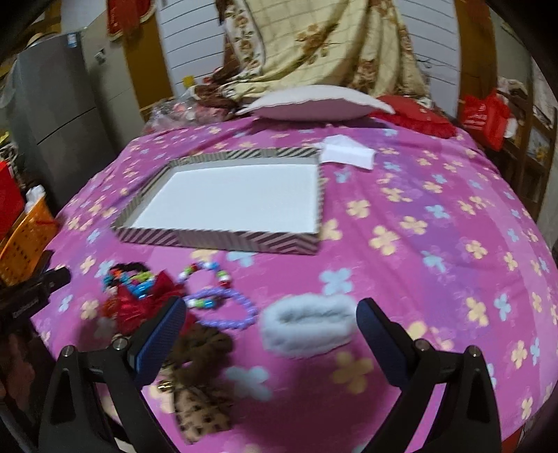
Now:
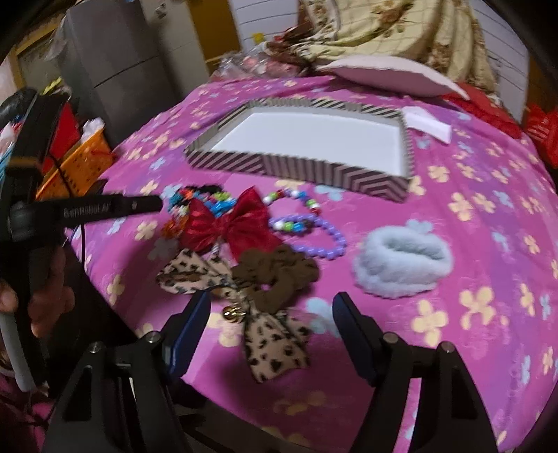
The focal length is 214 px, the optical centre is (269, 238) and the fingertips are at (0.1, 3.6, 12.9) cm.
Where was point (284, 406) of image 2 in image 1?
out of view
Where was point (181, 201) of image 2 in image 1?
[113, 281]
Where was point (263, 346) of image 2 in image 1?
[188, 415]
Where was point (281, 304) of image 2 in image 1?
[199, 379]
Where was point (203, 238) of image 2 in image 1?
[133, 320]
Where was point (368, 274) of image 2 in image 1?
[273, 344]
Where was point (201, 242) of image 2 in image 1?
[132, 323]
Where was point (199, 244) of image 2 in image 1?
[131, 325]
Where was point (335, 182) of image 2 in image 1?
[244, 247]
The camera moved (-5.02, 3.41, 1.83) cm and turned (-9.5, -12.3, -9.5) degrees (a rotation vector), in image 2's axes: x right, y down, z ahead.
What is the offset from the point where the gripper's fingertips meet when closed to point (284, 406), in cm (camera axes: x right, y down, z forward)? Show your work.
Same point in image 1: out of view, so can't triangulate
Estimated depth ≈ 12.3 cm
Right of the camera ≈ 1.1 cm
Down from the camera ≈ 12.6 cm
From the fingertips = (right, down, depth) − fingertips = (1.1, 12.6, 12.3) − (0.1, 3.6, 12.9) = (1.0, 9.0, -0.6) cm
Between the fingers? no
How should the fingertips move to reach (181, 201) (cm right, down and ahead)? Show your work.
Same point in image 1: (113, 281)
Lens distortion: too large to triangulate
Estimated depth ≈ 26.4 cm
Right of the camera ≈ -11.6 cm
Down from the camera ≈ -4.9 cm
From the fingertips = (right, down, depth) − fingertips = (-11.6, -4.9, 26.4) − (0.1, 3.6, 12.9) = (-11.7, -8.5, 13.5) cm
Between the fingers? no
